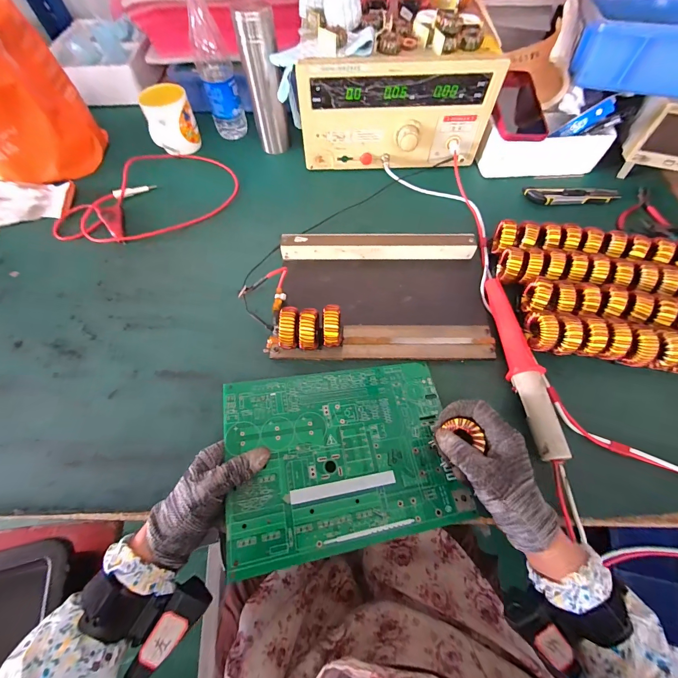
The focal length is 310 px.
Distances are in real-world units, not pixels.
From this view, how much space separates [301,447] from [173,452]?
0.157 metres

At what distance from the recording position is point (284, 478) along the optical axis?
0.310 meters

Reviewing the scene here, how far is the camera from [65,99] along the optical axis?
0.548m

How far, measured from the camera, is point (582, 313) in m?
0.401

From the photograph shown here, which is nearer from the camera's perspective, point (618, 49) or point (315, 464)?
point (315, 464)

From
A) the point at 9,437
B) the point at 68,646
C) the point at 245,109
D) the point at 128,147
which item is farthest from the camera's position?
the point at 128,147

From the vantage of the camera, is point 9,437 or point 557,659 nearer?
point 557,659

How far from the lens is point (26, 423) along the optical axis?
38.0 cm

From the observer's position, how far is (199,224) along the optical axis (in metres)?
0.528

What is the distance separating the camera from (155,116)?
1.767 ft

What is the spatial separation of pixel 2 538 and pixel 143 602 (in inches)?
9.55

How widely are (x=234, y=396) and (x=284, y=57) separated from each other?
525 mm

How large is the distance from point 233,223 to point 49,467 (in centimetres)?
41.2

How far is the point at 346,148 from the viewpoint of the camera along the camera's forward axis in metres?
0.553

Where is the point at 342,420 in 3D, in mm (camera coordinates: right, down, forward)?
(4, 93, 352)

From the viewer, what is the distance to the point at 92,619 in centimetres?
22.9

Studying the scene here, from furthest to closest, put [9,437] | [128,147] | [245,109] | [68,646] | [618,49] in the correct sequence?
[128,147]
[245,109]
[618,49]
[9,437]
[68,646]

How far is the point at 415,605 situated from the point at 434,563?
0.055 meters

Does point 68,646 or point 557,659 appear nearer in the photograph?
point 68,646

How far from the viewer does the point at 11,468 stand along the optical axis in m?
0.357

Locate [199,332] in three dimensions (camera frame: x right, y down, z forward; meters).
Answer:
(-0.199, -0.010, 0.440)

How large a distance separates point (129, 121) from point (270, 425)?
862mm

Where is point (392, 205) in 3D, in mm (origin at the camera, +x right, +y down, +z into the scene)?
(94, -237, 546)
